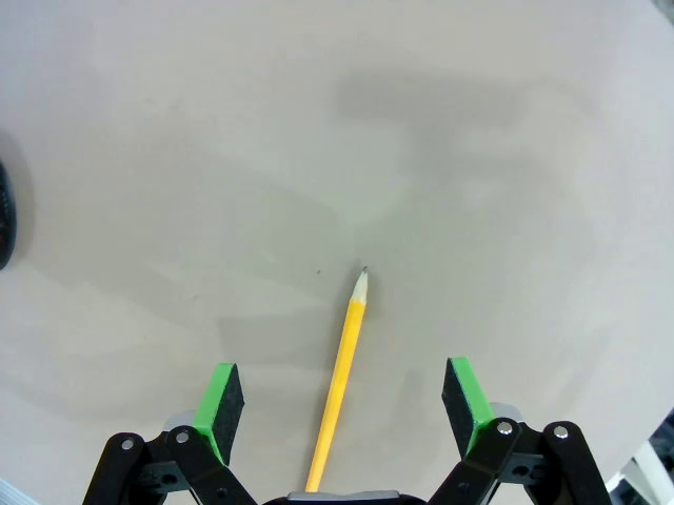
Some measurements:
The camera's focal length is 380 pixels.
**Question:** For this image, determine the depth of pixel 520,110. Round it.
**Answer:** 0.15 m

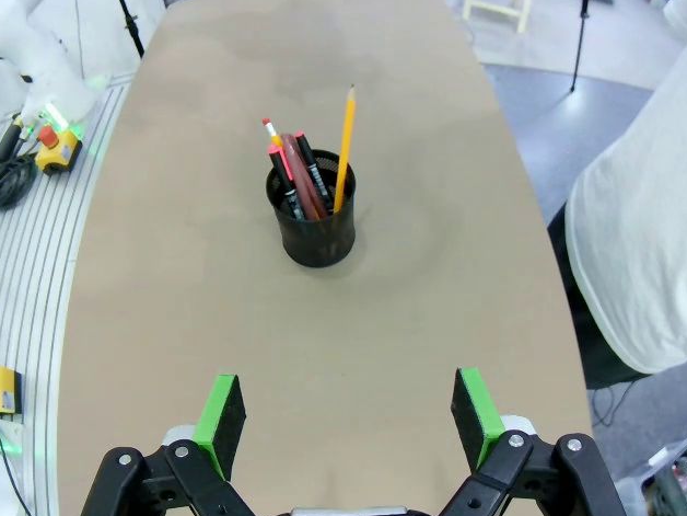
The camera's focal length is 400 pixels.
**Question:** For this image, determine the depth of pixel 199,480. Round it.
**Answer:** 0.08 m

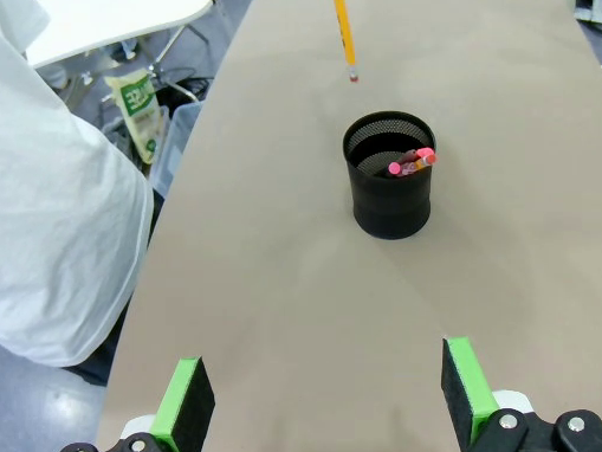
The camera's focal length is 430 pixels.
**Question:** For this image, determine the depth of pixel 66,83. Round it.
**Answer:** 2.98 m

